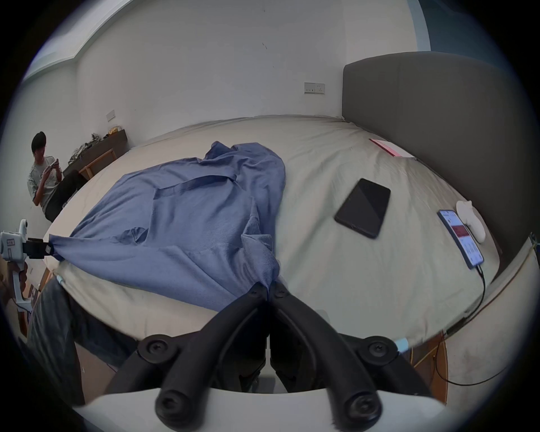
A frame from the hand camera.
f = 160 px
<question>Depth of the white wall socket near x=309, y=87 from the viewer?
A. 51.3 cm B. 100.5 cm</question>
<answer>B. 100.5 cm</answer>
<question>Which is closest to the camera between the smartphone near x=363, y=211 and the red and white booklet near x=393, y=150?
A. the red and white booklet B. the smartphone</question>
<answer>B. the smartphone</answer>
